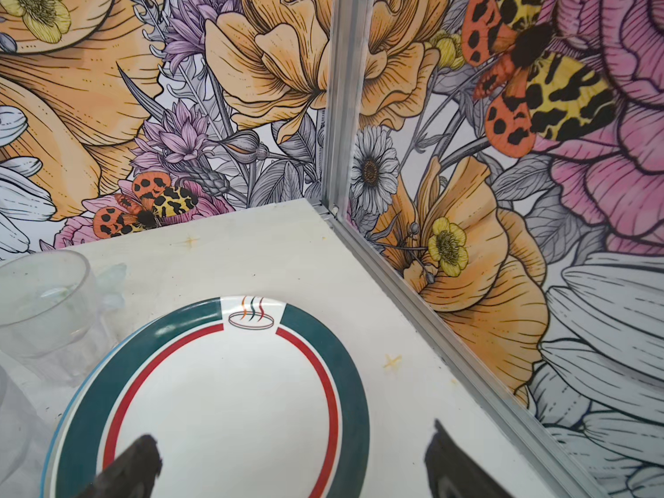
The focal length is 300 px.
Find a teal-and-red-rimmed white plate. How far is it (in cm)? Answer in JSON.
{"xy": [233, 378], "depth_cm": 24.0}
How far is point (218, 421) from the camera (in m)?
0.218
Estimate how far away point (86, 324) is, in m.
0.242
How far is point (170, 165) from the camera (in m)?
0.428
